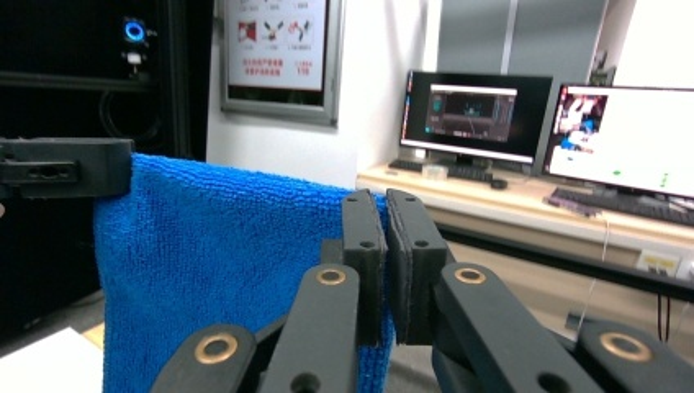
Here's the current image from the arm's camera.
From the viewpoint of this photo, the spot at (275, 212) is 0.4 feet away.
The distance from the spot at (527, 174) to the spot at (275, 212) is 5.6 feet.
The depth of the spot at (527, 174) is 5.2 feet.
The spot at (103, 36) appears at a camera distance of 4.2 feet.
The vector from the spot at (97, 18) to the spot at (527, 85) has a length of 5.4 feet.
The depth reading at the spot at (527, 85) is 4.7 feet.
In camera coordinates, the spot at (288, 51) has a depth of 4.7 feet.
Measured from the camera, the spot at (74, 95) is 4.1 feet away.
